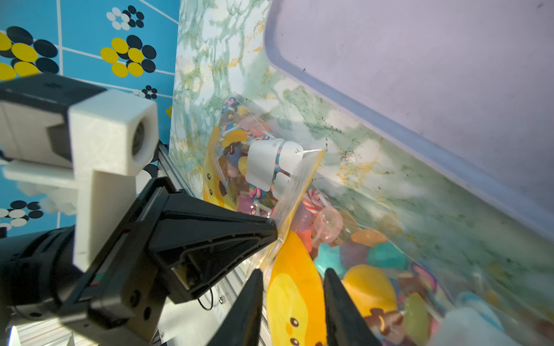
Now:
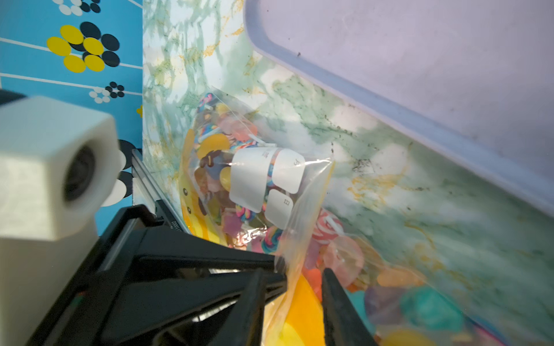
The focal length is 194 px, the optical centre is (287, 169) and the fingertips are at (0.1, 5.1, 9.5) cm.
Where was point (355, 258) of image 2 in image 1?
[336, 221]
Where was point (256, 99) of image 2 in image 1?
[270, 103]
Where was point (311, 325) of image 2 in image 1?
[300, 268]
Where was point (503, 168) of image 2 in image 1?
[439, 156]
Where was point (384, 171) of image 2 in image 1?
[363, 160]
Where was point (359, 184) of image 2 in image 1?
[345, 170]
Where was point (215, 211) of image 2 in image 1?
[232, 194]
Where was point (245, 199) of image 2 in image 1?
[258, 178]
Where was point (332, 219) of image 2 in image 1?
[323, 197]
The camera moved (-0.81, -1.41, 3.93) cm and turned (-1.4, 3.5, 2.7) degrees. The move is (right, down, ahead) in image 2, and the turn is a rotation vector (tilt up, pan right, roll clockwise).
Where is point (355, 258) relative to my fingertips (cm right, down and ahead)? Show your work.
In image 1: (336, 221)
Lens distortion: small
Corrected for the turn = (336, 221) rotated by (1.4, -3.5, -2.7) degrees = (326, 213)
Parallax in y = 213 - 258 = -45 px
Pixels from centre = 213 - 169 = 44 px
Depth = (focal length * move down - pixels from centre * move ahead) / parallax = (194 * (-1.41) - 44 * 3.93) / (-45) = (-273.54 - 172.92) / (-45) = -446.46 / (-45) = 9.9 cm
Right of the camera ≈ 3.5 cm
Down from the camera ≈ 4.3 cm
Offset = (right, down, depth) - fingertips = (3.5, 4.3, 9.9) - (0.1, 5.1, 9.5) = (3.4, -0.8, 0.4) cm
Is that point where the fingertips would close? maybe
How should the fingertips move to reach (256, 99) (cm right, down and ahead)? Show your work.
In image 1: (270, 103)
Lens distortion: small
Corrected for the turn = (270, 103) rotated by (1.4, -3.5, -2.7) degrees = (255, 98)
Parallax in x = 255 - 256 = -1 px, too small to triangulate
Estimated depth ≈ 17.9 cm
Right of the camera ≈ -2.8 cm
Down from the camera ≈ -6.0 cm
Offset = (right, down, depth) - fingertips = (-2.8, -6.0, 17.9) - (0.1, 5.1, 9.5) = (-2.9, -11.1, 8.4) cm
Is that point where the fingertips would close? no
